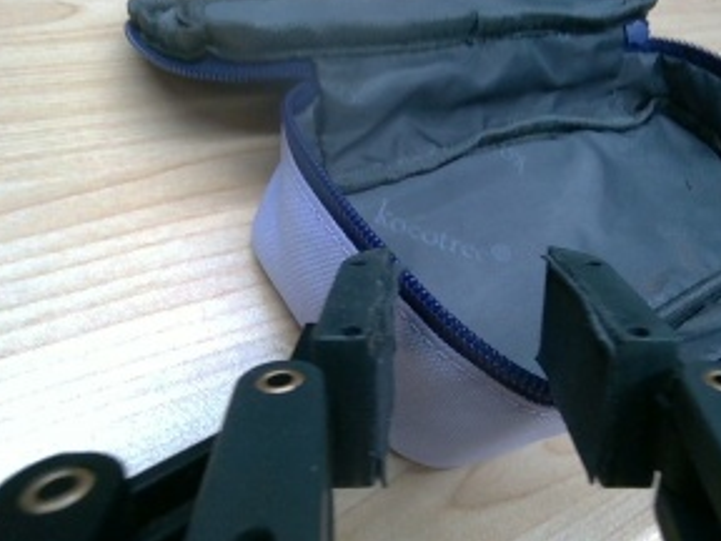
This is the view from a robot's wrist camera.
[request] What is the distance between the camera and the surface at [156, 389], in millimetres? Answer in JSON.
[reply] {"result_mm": 130}
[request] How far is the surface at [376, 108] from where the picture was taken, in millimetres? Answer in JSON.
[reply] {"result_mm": 179}
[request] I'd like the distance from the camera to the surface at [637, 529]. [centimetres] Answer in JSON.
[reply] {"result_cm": 12.8}
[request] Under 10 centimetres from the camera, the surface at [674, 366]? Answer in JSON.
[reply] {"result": true}
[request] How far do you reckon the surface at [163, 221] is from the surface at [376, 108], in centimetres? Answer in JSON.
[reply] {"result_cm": 7.5}
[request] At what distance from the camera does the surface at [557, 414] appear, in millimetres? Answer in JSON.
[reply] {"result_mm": 96}
